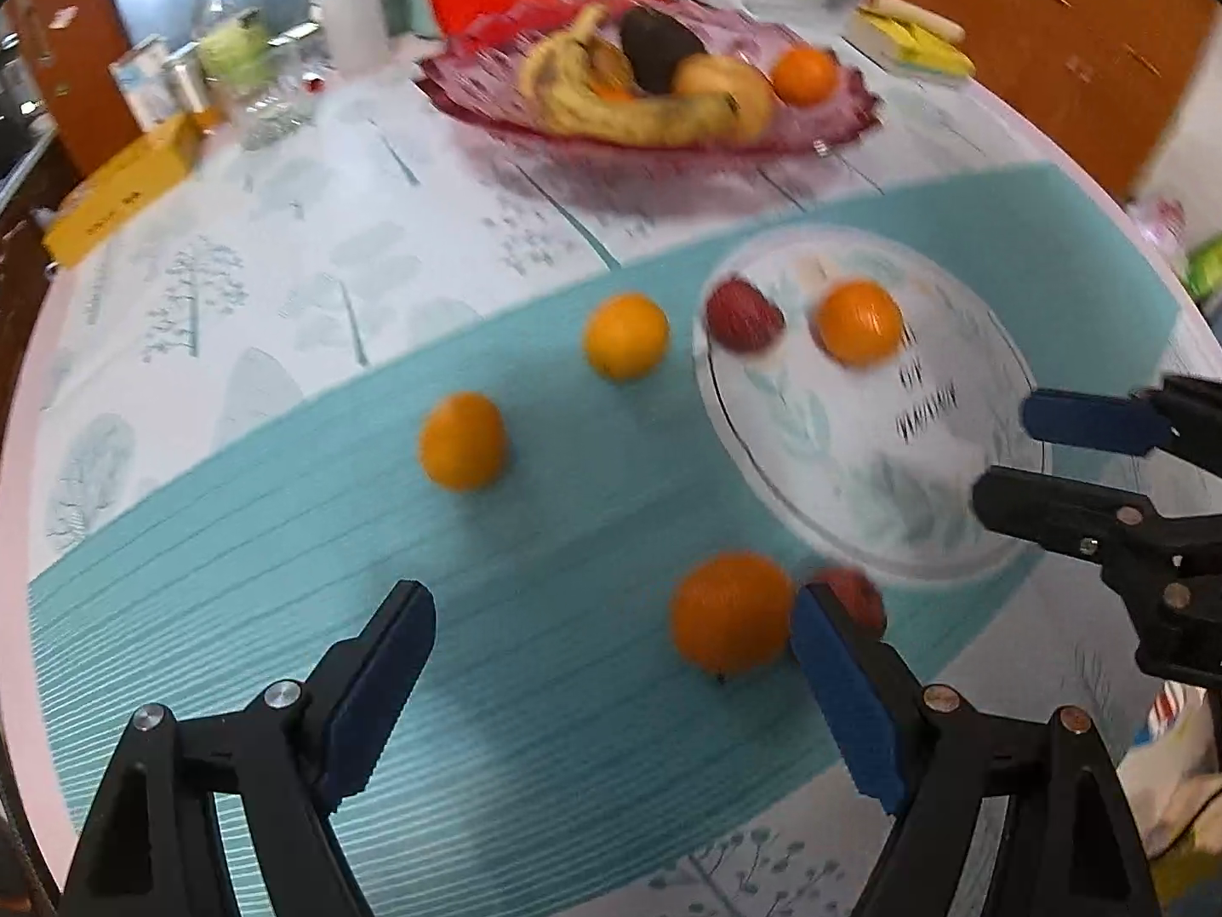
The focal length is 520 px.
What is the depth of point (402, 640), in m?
0.093
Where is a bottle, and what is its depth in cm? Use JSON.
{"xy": [365, 40], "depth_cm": 35.8}
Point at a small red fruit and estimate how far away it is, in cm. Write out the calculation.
Position in the image: (744, 320)
Endpoints: (712, 292), (769, 346)
Span in the image = √((769 − 712)² + (346 − 292)²) = 79 px
Real span ≈ 3.2 cm
Depth = focal length × real span ÷ span in the image = 520 × 3.2 ÷ 79 = 21.1 cm
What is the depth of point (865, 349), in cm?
19.8
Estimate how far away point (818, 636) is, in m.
0.097
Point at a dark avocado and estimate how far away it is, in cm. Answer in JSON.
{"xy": [653, 40], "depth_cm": 25.6}
